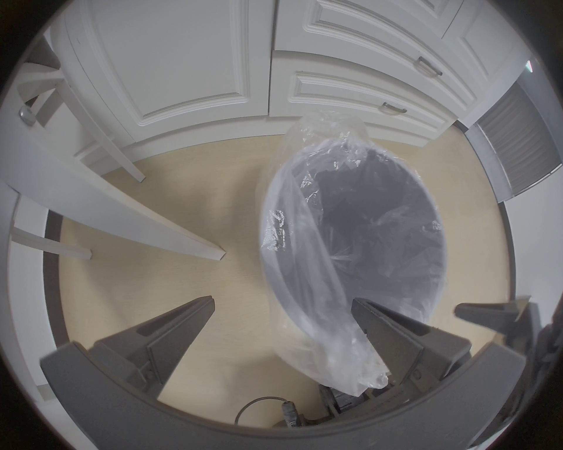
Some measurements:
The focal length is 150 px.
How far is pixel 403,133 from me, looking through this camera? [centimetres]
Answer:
Approximately 46.0 centimetres.
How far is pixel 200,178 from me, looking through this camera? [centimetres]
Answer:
The depth is 38.9 centimetres.
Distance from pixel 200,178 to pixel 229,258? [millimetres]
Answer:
They're about 240 millimetres apart.
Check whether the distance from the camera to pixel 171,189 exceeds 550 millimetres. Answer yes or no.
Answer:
No.
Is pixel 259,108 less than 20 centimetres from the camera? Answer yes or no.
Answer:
No.
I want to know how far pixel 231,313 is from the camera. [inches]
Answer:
Maybe 12.1 inches.
